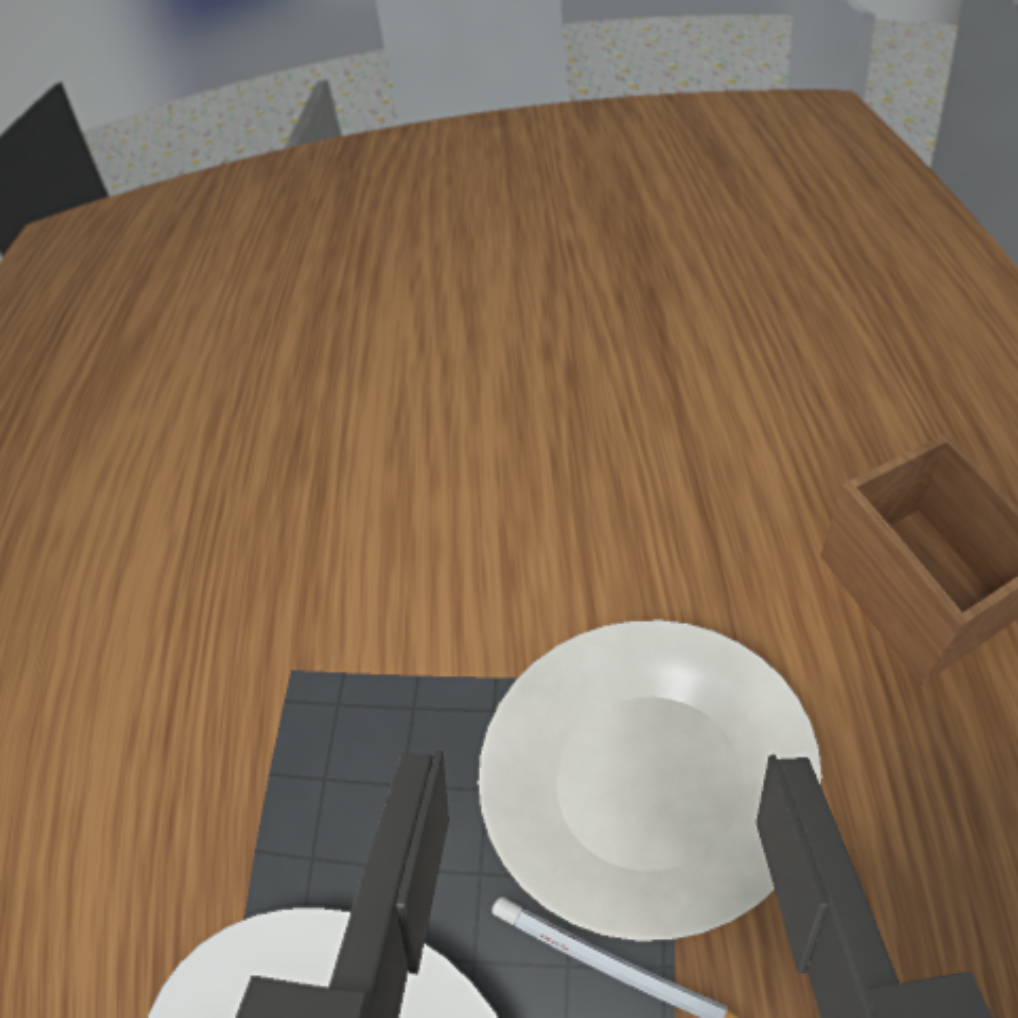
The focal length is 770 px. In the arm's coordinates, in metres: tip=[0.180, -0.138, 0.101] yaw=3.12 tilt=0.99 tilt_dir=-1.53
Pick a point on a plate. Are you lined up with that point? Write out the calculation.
Plate: at (639, 777)
Going straight down, the gripper lands at: (622, 917)
Gap right in the picture ≈ 0.008 m
Gap up in the picture ≈ 0.071 m
Picture right, in the arm's axes = (cos(yaw), sin(yaw)) = (cos(3.12), sin(3.12)) = (-1.000, 0.022)
Picture up, in the arm's axes = (-sin(yaw), cos(yaw)) = (-0.022, -1.000)
Move = gap right × picture right + gap up × picture up = 0.008 × (-1.000, 0.022) + 0.071 × (-0.022, -1.000) = (-0.010, -0.071) m
Goal = tip + move = (0.180, -0.138) + (-0.010, -0.071) = (0.170, -0.209) m
Distance to move = √((-0.010)² + (-0.071)²) = 0.072 m
Lined up (within 0.02 m)? 0.072 ≥ 0.02, so no
